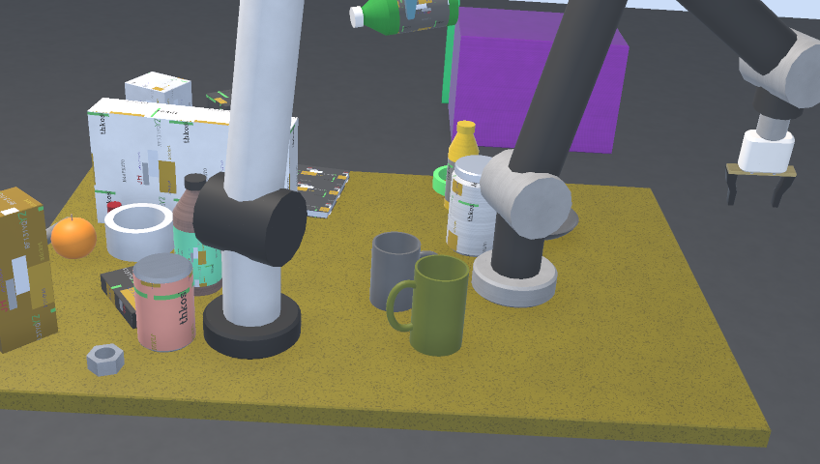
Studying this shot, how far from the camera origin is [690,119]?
170.54 inches

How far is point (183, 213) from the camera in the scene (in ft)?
4.475

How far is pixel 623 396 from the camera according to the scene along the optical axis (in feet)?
4.149

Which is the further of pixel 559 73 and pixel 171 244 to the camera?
pixel 171 244

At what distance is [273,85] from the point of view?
117.5 centimetres

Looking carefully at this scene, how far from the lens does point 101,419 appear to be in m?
2.312

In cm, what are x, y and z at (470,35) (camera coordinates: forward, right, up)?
(371.9, 22.5, 73.1)

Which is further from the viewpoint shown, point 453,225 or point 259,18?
point 453,225

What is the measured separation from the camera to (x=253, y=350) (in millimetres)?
1277

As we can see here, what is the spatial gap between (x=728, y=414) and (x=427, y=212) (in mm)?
637

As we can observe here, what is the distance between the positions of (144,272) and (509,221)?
1.606ft

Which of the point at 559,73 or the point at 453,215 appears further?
the point at 453,215

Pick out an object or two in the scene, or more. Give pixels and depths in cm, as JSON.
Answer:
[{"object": "nut", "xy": [105, 360], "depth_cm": 123.2}]

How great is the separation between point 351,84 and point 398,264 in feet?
10.427

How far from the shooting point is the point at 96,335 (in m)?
1.313

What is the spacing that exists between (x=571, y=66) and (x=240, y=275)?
51.0 cm

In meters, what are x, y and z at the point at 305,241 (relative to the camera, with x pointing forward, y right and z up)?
(1.579, -0.166, -0.014)

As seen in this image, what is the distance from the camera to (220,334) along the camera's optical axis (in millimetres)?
1276
